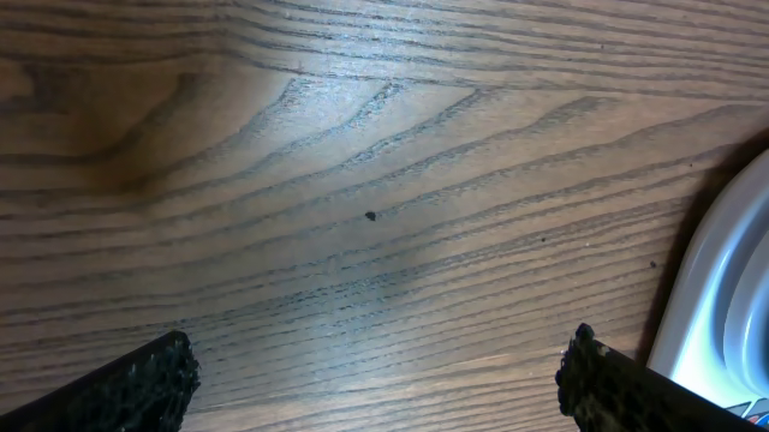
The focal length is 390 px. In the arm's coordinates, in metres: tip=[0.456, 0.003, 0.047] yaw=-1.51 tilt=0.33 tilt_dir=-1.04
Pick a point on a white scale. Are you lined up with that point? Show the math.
White scale: pixel (711, 343)
Where the gripper would land: (341, 264)
Gap right in the picture: about 0.189 m
Gap up in the picture: about -0.061 m
Picture right, in the arm's axes = (cos(yaw), sin(yaw)) = (cos(-1.51), sin(-1.51)) = (0.061, -0.998)
Picture up, in the arm's axes = (-sin(yaw), cos(yaw)) = (0.998, 0.061)
Move = gap right * picture right + gap up * picture up = 0.189 * (0.061, -0.998) + (-0.061) * (0.998, 0.061) = (-0.049, -0.192) m
New position = tip + move = (0.456, 0.003) + (-0.049, -0.192) = (0.407, -0.189) m
Distance to move = sqrt((-0.049)^2 + (-0.192)^2) = 0.198 m
Lined up (within 0.02 m)? 0.198 >= 0.02, so no
